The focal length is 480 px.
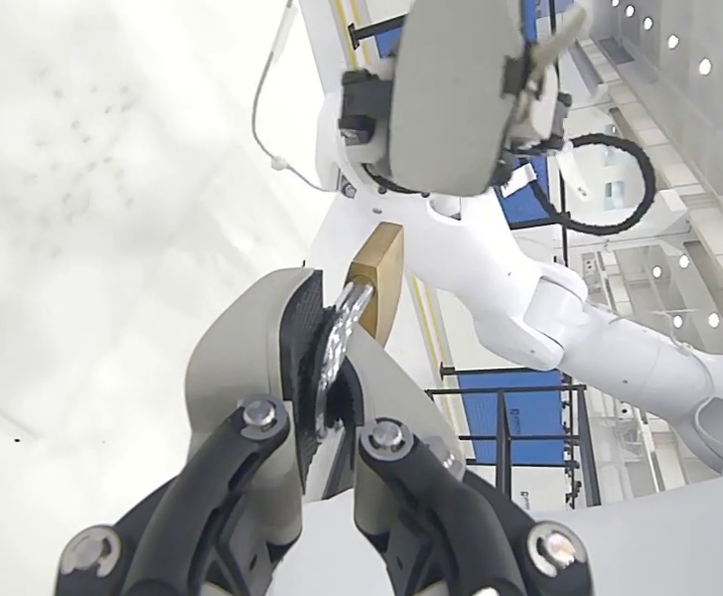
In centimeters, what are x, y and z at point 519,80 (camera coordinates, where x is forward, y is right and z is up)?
(11.7, 3.8, 5.2)

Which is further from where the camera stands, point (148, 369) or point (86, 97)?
point (148, 369)

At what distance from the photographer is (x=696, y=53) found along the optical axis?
19.545 ft

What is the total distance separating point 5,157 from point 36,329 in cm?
8.9

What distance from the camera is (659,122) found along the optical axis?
261.16 inches

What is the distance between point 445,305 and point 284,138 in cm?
368.6

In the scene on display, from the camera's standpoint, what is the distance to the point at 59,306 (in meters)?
0.25

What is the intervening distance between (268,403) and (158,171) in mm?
300

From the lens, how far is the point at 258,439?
0.289ft

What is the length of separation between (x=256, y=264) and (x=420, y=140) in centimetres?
35.5

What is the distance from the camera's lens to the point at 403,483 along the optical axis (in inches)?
3.26

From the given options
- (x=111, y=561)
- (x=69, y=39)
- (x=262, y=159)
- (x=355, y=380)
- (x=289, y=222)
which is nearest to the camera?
(x=111, y=561)

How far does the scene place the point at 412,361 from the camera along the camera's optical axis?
3.76 metres

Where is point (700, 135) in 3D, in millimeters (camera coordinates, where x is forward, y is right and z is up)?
(6054, 4260, 2039)

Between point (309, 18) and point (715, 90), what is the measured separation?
5.77m

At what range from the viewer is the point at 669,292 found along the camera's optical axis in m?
6.06

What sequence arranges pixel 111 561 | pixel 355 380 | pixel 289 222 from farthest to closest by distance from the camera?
pixel 289 222, pixel 355 380, pixel 111 561

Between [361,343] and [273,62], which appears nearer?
[361,343]

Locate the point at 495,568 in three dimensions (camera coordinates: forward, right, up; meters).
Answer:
(0.067, 0.019, -0.039)

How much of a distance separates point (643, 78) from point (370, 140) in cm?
840.8

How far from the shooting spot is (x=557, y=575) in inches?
2.78

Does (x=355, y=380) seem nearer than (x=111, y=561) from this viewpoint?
No

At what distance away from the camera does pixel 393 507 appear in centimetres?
8.6
